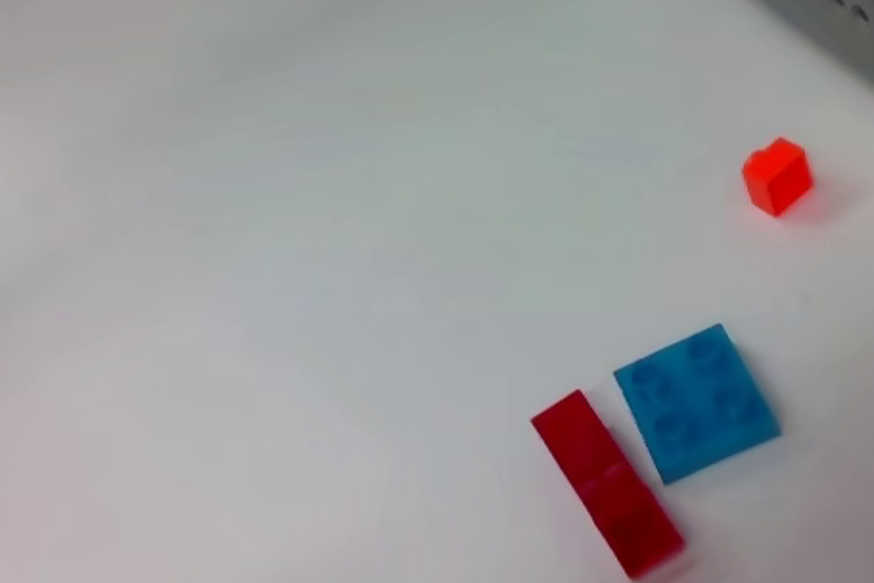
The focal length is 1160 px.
(1) Tell me how far into the scene the dark red block at pixel (x=608, y=484) sits, measured from the camera. Use mm. Roughly is fine. Format: JSON
Solution: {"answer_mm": 289}
(2) How far should the jaws open to grab the small orange-red block at pixel (x=779, y=175), in mm? Roughly is fine. Format: JSON
Solution: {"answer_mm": 20}
(3) Give me the depth of the blue block at pixel (x=694, y=401). Use mm. Roughly is fine. Format: JSON
Solution: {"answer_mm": 295}
